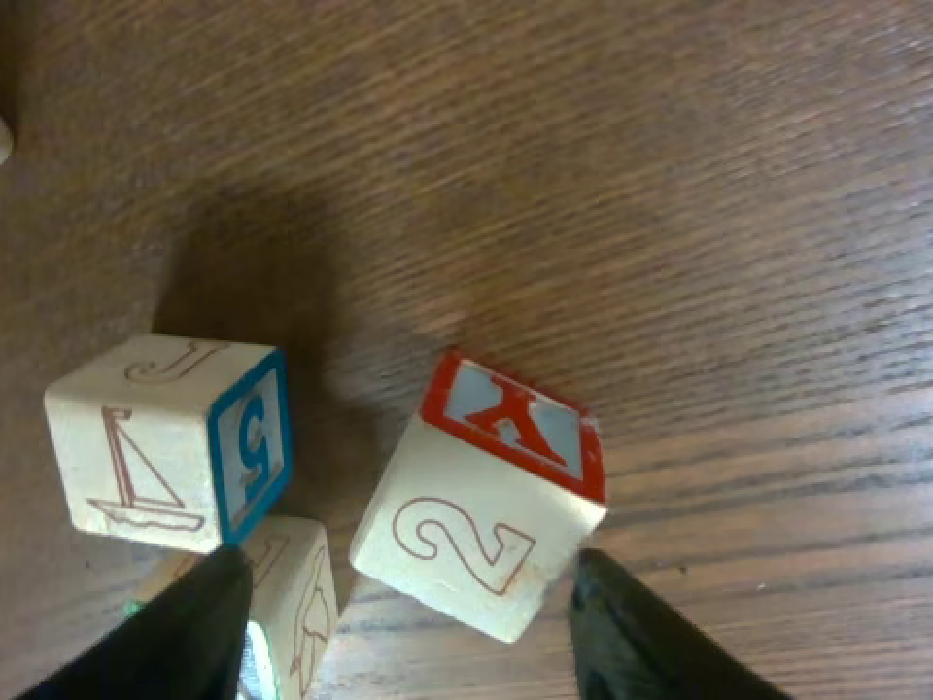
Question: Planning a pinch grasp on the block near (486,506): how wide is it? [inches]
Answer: Approx. 1.2 inches

